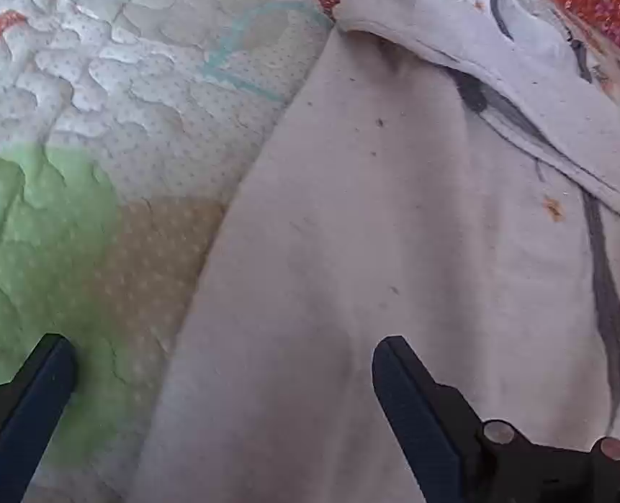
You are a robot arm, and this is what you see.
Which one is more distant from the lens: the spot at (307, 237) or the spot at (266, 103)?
The spot at (266, 103).
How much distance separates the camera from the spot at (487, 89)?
I'd estimate 21.7 cm.
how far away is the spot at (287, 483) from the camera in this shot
11.9 cm, roughly.
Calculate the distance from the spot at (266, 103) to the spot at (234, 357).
My estimate is 11.0 cm.
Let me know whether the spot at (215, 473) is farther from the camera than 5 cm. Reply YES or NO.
YES
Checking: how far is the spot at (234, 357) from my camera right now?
It's 12.6 cm away.
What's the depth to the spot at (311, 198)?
Estimated at 16.1 cm.
